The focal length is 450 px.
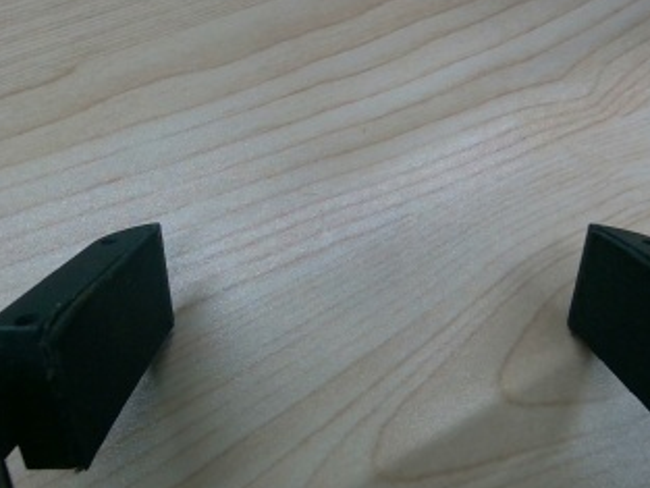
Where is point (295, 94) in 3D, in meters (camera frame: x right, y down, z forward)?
(-0.010, -0.051, 0.154)

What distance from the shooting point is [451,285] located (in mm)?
124

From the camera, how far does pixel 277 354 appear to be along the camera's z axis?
0.386 ft

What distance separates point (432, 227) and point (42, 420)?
0.341 feet

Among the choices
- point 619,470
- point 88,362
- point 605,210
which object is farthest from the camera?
point 605,210

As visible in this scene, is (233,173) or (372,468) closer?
(372,468)

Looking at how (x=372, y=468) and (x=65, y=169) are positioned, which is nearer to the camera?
(x=372, y=468)

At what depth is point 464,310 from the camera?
0.121 m

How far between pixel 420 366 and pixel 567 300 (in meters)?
0.045

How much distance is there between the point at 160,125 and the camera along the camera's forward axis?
0.150 meters

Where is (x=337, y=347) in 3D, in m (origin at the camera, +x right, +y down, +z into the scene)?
(0.003, 0.027, 0.118)

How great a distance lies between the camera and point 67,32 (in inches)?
6.86

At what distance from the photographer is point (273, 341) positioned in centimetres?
11.9

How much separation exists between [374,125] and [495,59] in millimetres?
55

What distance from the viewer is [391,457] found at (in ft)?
0.349

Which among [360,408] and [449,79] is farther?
[449,79]

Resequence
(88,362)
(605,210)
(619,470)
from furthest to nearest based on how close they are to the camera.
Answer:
(605,210)
(619,470)
(88,362)

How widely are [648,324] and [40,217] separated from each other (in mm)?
155

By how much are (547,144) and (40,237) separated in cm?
15.9

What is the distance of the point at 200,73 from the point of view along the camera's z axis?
0.523 ft

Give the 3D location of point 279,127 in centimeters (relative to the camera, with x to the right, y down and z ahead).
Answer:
(-1.5, -3.8, 14.8)

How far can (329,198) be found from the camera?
0.136 meters

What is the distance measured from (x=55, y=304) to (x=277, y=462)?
0.213 feet
